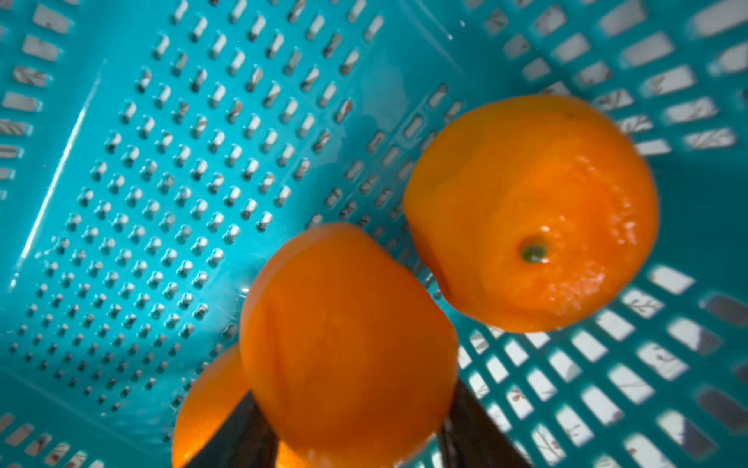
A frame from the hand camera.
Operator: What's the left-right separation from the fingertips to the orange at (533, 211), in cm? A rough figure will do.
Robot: right: 4
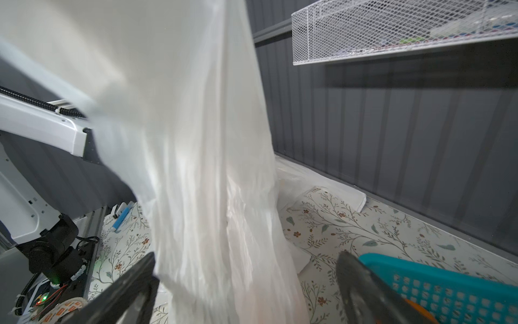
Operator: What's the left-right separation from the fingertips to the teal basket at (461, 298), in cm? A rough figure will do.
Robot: right: 26
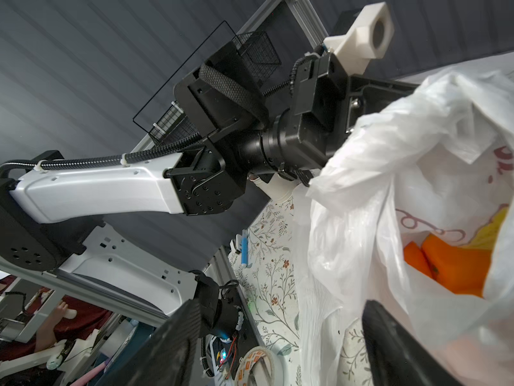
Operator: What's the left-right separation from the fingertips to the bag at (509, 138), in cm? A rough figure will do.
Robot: right: 9
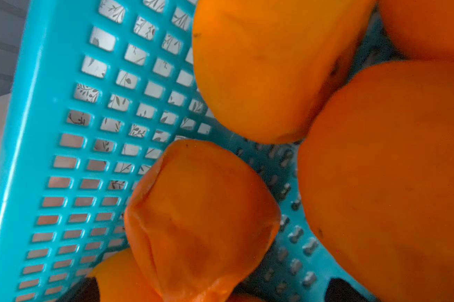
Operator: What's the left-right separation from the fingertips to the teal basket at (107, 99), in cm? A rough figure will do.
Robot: left: 5
